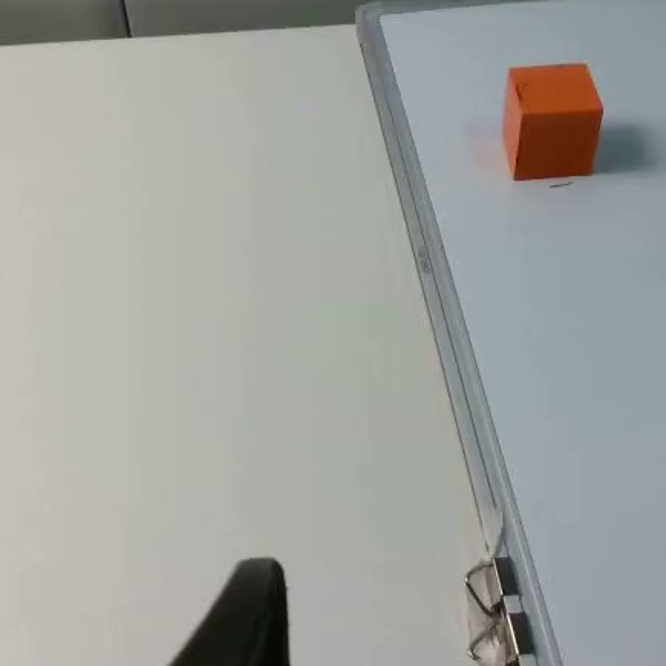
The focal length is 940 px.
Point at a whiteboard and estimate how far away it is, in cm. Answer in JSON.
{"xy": [637, 294], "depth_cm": 53.7}
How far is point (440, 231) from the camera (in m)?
0.575
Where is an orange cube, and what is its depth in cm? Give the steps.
Pixel: (553, 111)
Edges: (549, 66), (557, 176)
Size in pixels = √((557 - 549)² + (176 - 66)²) = 110 px
Physical size ≈ 6.8 cm
Distance from the camera = focal length × physical size / size in pixels = 940 × 6.8 / 110 = 58.1 cm
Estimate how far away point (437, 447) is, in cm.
47.4
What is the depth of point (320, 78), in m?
0.695
